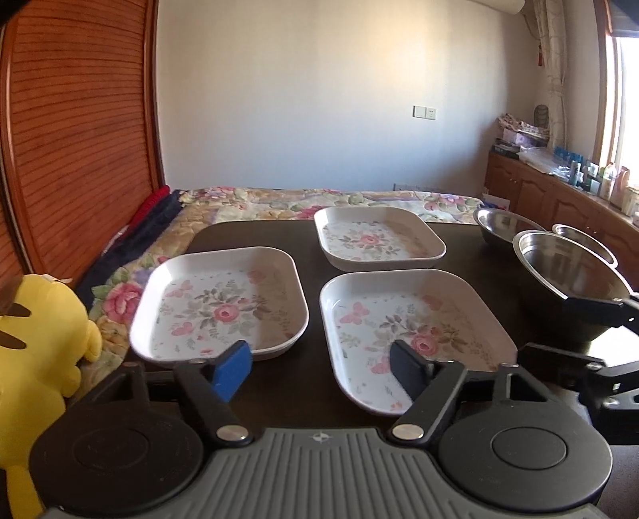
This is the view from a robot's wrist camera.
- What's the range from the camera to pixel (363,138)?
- It's about 186.0 centimetres away.
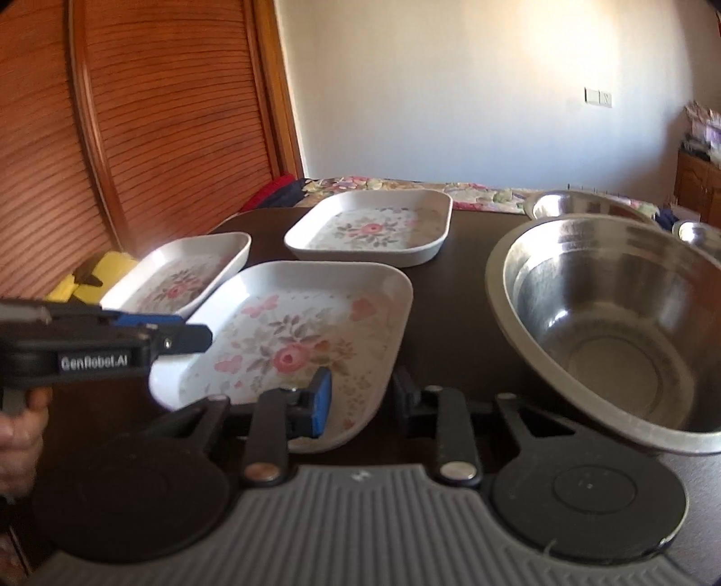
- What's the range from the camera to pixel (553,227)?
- It's about 17.4 centimetres away.
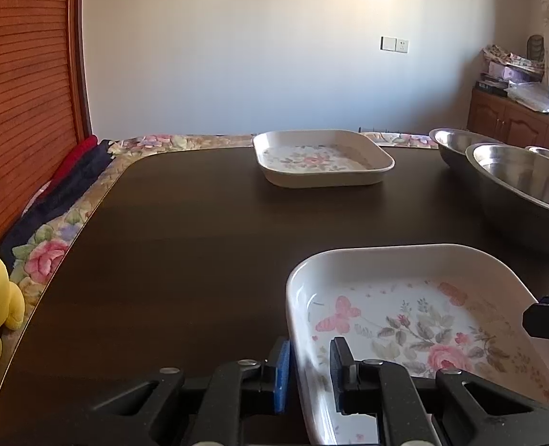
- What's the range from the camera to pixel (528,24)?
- It's about 168.2 centimetres away.
